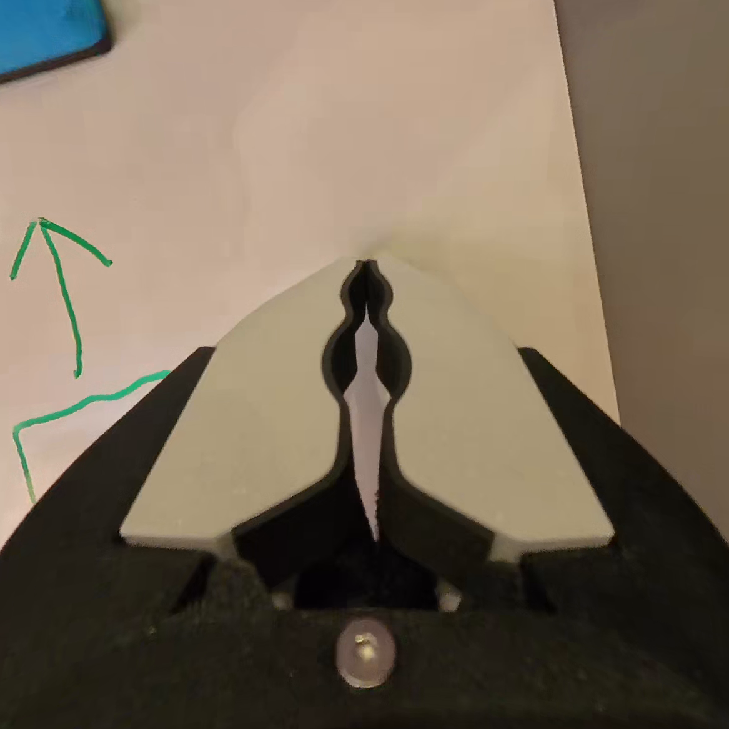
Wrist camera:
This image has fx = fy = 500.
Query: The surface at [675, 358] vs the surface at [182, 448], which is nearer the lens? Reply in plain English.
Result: Comparing the surface at [675, 358] and the surface at [182, 448], the smaller distance from the camera belongs to the surface at [182, 448].
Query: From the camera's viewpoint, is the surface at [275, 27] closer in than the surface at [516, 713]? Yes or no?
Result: No
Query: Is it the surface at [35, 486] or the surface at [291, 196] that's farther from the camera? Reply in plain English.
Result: Looking at the surface at [35, 486] and the surface at [291, 196], the one further back is the surface at [35, 486].
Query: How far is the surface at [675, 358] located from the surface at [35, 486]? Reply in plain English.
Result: The vector from the surface at [675, 358] to the surface at [35, 486] has a length of 19.9 centimetres.
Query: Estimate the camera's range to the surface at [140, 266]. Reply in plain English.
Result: From the lens, the surface at [140, 266] is about 14.9 centimetres away.
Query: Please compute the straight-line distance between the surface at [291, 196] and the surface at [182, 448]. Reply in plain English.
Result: Measured in 3D, the distance from the surface at [291, 196] to the surface at [182, 448] is 8.9 centimetres.
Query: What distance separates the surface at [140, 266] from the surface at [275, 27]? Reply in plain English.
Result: A string stretched from the surface at [140, 266] to the surface at [275, 27] would measure 8.0 centimetres.
